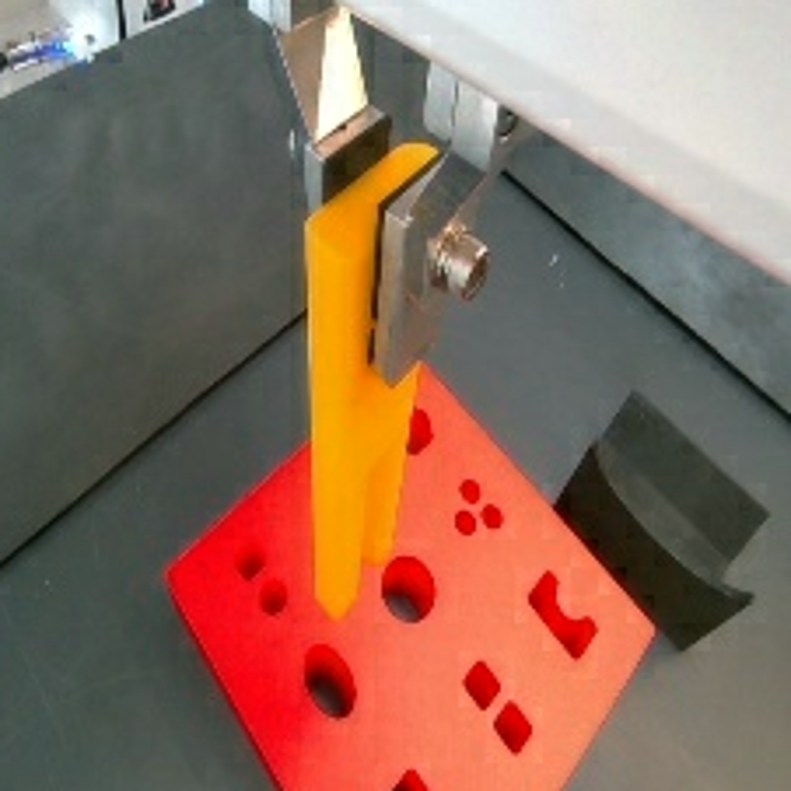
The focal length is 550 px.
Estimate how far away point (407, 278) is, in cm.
11.4
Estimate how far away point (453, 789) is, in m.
0.306
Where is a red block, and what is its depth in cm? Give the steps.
Location: (428, 726)
Edges: (273, 771), (561, 526)
Span in the image = sqrt((561 - 273)**2 + (771 - 526)**2) = 378 px
Actual span ~ 22.5 cm
Depth = focal length * actual span / span in the image = 550 * 22.5 / 378 = 32.7 cm
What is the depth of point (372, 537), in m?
0.234
